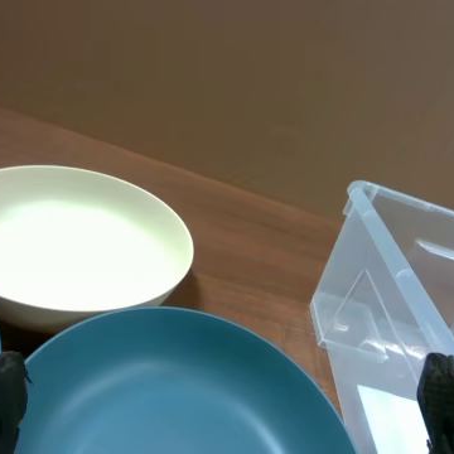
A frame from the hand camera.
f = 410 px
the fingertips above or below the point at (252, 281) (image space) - below
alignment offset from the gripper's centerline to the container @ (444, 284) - 9.5 in right, 7.1 in down
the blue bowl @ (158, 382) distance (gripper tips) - 8.2 in
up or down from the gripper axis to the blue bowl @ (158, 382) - down
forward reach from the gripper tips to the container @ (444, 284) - 12.0 in
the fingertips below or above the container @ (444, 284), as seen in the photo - below
